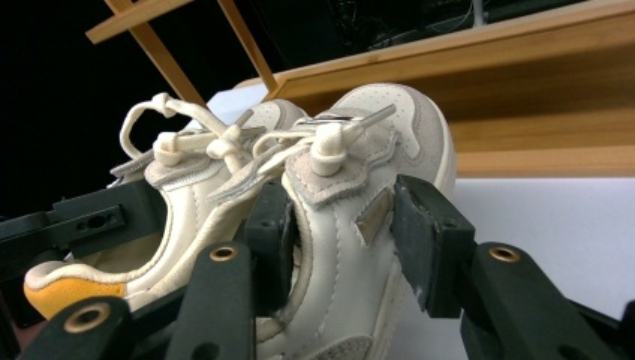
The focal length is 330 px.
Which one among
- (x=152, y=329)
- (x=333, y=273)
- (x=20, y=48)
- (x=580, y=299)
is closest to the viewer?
(x=152, y=329)

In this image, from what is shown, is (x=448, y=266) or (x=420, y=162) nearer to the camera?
(x=448, y=266)

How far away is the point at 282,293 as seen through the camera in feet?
0.245

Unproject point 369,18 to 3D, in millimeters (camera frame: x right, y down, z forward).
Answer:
(304, -935, 1888)

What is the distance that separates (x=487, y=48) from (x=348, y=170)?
35.0 cm

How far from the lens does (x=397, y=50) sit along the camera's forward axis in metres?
0.435

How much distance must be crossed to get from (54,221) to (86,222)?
0.053 feet

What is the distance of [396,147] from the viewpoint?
0.386ft

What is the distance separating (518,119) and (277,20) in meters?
1.593

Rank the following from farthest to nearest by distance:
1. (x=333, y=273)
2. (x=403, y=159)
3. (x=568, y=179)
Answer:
(x=568, y=179) → (x=403, y=159) → (x=333, y=273)

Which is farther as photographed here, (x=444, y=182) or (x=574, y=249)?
(x=574, y=249)

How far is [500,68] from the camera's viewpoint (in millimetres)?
324

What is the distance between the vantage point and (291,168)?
0.298 feet

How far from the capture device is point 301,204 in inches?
3.40

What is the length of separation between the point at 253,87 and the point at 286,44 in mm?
1269

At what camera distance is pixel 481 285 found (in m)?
0.062

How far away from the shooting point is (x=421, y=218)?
0.254 feet

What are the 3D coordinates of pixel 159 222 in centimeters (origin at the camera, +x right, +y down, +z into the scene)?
(-6.0, 1.6, 12.4)

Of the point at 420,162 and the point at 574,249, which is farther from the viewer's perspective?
the point at 574,249

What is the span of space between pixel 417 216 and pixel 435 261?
13 mm

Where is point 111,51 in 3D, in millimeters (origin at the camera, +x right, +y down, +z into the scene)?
(-652, -405, 1025)

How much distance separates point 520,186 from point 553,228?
39mm

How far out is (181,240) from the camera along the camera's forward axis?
100 mm
